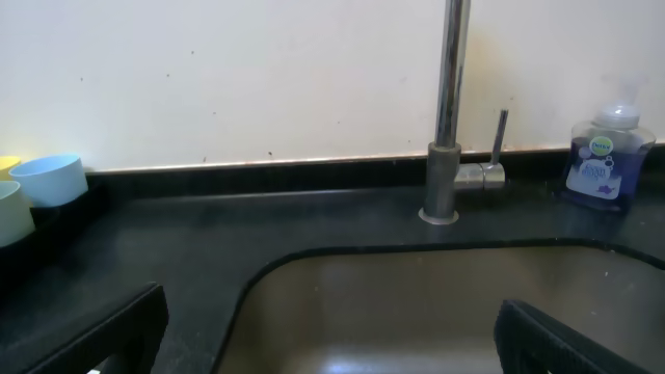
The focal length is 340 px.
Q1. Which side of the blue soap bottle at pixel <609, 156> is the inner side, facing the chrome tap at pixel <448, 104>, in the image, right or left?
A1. left

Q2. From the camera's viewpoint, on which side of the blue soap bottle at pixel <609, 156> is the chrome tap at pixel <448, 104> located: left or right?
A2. left

